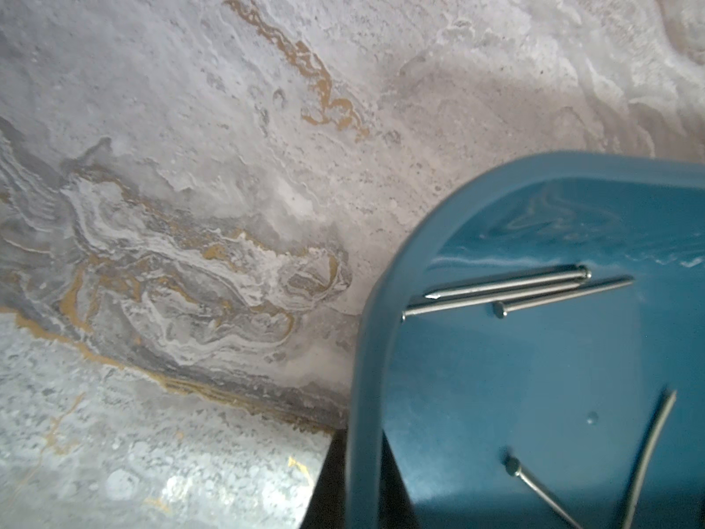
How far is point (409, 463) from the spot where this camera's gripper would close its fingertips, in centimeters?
3.6

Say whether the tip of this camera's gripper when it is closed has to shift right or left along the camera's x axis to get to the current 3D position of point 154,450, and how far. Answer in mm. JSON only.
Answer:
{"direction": "left", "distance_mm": 73}

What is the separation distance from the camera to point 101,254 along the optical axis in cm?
10.5

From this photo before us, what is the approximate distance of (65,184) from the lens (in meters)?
0.104

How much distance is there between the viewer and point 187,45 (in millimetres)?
111

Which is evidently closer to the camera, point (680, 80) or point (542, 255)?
point (542, 255)

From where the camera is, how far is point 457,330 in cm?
12.0

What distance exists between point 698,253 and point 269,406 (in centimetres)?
19.8

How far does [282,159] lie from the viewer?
0.379 ft

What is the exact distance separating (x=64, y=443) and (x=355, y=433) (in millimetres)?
105

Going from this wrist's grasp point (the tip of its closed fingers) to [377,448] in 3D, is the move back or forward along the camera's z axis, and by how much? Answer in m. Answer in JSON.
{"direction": "back", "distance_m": 0.024}

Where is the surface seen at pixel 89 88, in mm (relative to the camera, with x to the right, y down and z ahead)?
(-91, -57, 106)

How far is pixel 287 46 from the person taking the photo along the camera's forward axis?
11.7 centimetres

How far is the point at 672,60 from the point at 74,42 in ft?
0.860

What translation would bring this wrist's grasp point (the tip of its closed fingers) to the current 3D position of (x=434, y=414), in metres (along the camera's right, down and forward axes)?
(0.030, 0.005, 0.022)

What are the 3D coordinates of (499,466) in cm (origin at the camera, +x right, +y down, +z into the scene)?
(6.2, 7.9, 12.1)

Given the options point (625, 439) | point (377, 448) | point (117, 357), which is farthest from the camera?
point (625, 439)

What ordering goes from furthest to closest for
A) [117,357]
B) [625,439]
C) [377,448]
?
[625,439], [117,357], [377,448]

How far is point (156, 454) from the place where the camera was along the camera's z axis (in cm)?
10.7

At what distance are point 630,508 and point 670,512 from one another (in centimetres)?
2.3

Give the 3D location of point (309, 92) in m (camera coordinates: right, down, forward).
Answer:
(-0.017, -0.063, 0.118)

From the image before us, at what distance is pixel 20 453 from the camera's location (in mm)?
101

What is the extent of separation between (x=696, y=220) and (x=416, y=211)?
3.97 inches

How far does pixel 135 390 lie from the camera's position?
0.348 feet

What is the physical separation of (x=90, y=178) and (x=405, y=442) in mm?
146

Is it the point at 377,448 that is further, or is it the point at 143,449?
the point at 143,449
